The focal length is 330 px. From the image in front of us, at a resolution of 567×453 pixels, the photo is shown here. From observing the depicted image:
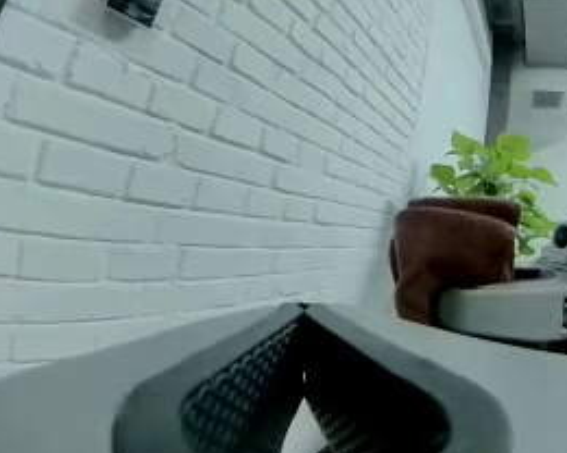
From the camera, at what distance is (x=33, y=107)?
334mm

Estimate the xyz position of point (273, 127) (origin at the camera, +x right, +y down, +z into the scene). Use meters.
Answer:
(-0.022, -0.204, 0.658)

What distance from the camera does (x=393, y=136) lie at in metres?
1.139

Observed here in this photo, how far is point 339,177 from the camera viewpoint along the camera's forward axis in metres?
0.905

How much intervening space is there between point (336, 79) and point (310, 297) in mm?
604

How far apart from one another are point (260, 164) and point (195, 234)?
0.194 m

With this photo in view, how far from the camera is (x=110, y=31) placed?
368mm

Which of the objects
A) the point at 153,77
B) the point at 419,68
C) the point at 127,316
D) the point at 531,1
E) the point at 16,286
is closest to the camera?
the point at 16,286

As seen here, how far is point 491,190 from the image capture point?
49.36 inches

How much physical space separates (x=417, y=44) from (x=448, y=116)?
0.691 metres

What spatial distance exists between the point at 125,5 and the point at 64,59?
0.107m

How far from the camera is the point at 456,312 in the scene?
0.174 meters

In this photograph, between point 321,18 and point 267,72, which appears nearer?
point 267,72

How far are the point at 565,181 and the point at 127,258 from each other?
16.976 ft

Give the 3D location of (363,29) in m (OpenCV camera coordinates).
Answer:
(0.233, -0.571, 0.826)

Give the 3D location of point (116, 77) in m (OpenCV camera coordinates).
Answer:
(-0.235, -0.196, 0.398)

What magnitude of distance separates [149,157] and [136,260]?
162mm

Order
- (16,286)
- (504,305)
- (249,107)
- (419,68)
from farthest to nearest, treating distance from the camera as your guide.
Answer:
(419,68) → (249,107) → (16,286) → (504,305)

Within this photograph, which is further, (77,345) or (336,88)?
(336,88)

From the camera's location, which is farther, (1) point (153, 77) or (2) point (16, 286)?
(1) point (153, 77)

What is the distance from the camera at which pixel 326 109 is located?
2.569ft

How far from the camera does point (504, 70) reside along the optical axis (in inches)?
115.83

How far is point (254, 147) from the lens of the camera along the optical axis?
0.632 m
